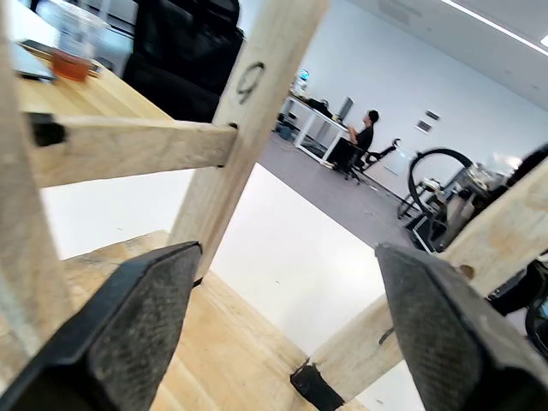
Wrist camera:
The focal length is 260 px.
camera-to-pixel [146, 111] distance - 58.1 centimeters
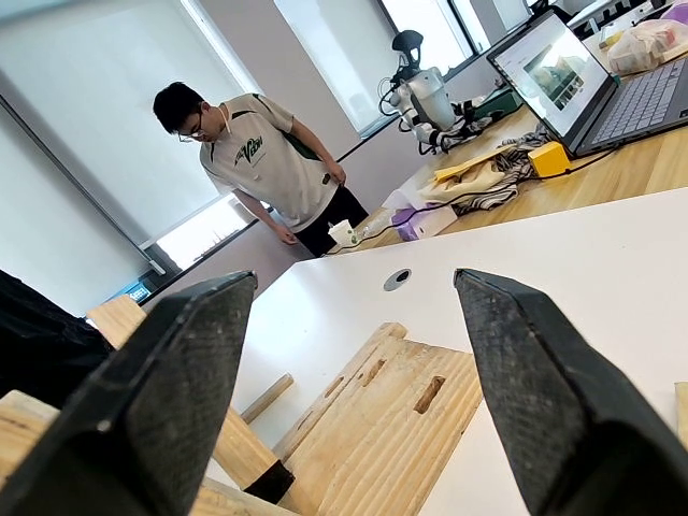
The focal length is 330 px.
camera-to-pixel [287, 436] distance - 36.8 centimeters
